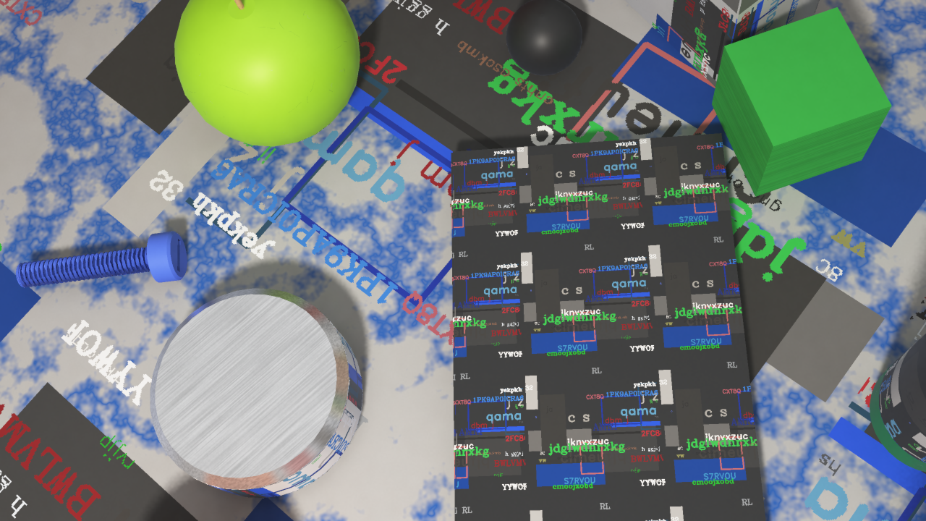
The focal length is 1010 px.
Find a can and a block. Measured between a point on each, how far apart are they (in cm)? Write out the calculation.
Can: at (256, 394), depth ≈ 41.4 cm
Block: at (798, 101), depth ≈ 41.3 cm
Gap in the image plane ≈ 25.1 cm
Depth gap = 41.4 − 41.3 = 0.1 cm
Straight-line distance = √(gap in the image plane² + depth gap²) = √(25.1² + 0.1²) = 25.1 cm
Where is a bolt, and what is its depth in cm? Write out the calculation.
Pixel: (150, 258)
Edge pixels: (16, 275), (186, 254)
Size in pixels = √((186 − 16)² + (275 − 254)²) = 171 px
Physical size ≈ 7.9 cm
Distance = focal length × physical size ÷ size in pixels = 1010 × 7.9 ÷ 171 = 46.7 cm
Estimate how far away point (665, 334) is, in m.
0.42
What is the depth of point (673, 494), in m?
0.40
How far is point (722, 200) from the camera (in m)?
0.44
